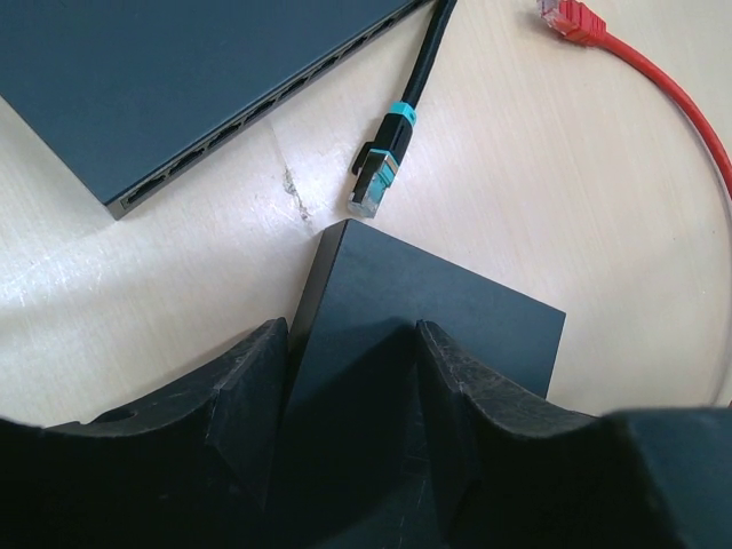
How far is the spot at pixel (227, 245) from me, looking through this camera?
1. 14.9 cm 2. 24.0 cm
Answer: 1. 14.9 cm
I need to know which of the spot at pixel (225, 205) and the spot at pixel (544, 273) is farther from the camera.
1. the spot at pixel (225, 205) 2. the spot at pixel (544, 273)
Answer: 2. the spot at pixel (544, 273)
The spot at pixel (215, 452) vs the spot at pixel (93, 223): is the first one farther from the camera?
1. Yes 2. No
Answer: 2. No
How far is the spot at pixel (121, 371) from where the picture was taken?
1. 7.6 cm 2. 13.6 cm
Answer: 2. 13.6 cm
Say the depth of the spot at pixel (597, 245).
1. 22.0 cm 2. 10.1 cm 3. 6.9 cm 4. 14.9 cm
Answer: 1. 22.0 cm
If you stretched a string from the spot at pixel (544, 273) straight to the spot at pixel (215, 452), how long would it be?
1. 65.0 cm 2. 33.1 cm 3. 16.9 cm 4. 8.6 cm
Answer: 3. 16.9 cm
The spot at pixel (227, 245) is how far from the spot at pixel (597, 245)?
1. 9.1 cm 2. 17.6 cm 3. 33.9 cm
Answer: 2. 17.6 cm
